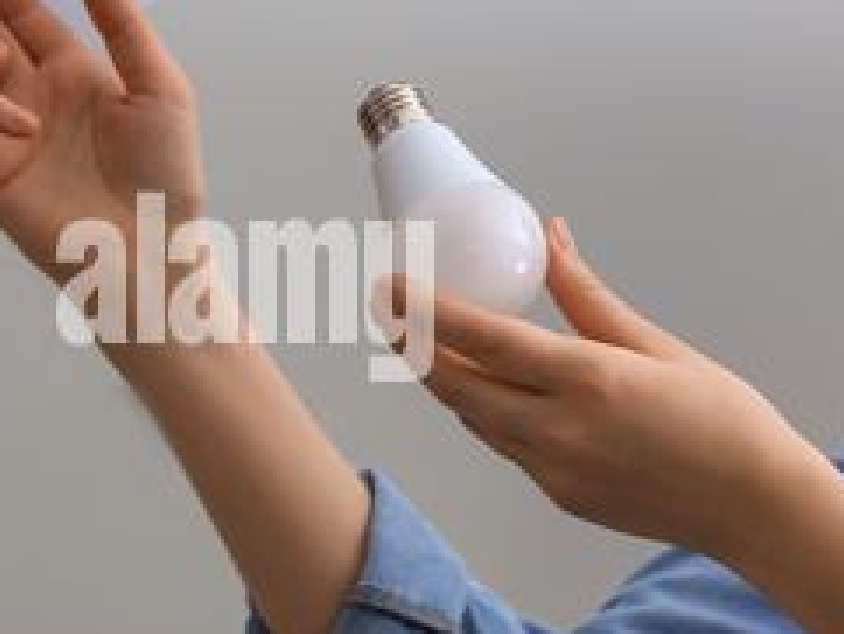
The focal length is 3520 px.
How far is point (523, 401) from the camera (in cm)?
150.3
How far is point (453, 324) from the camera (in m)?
1.46
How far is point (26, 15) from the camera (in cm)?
151.0
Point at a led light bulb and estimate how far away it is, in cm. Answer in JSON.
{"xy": [453, 204], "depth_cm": 143.4}
